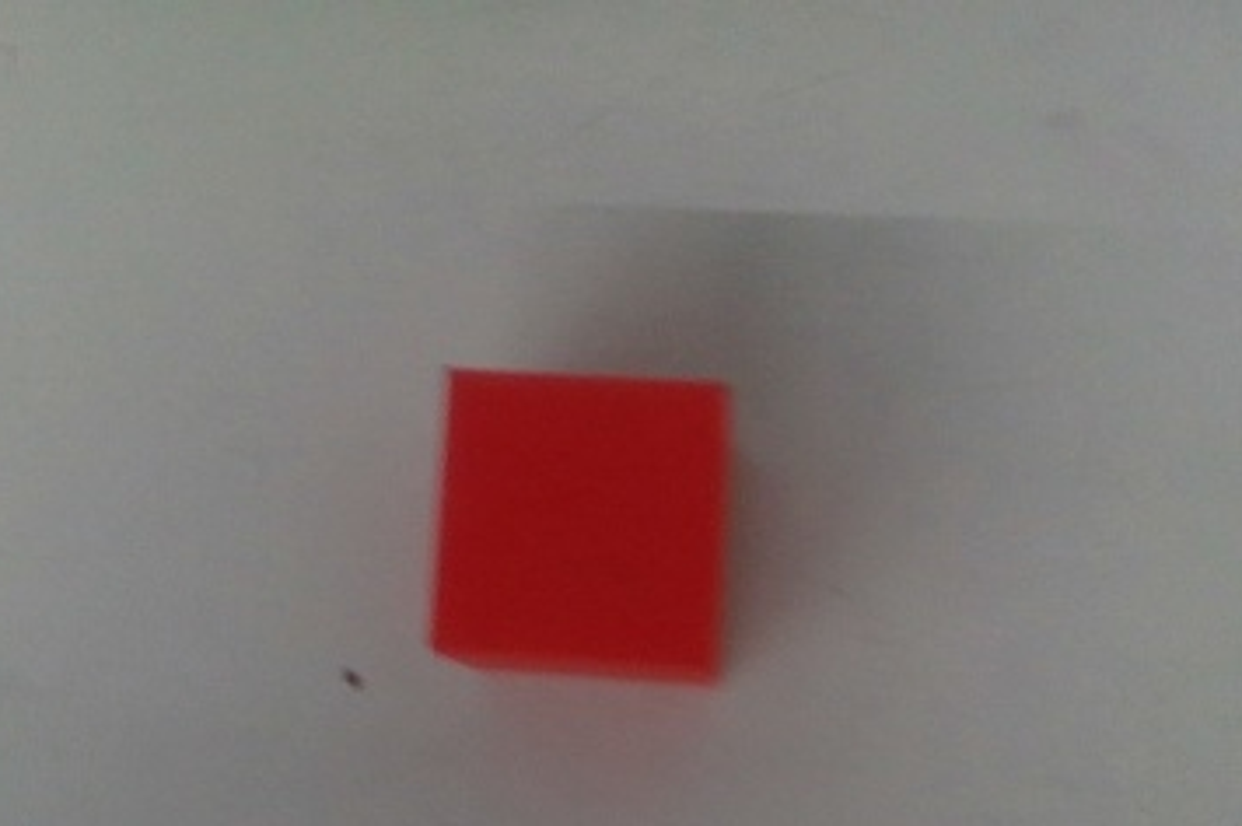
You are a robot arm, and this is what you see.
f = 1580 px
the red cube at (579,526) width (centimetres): 5
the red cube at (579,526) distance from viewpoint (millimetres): 278
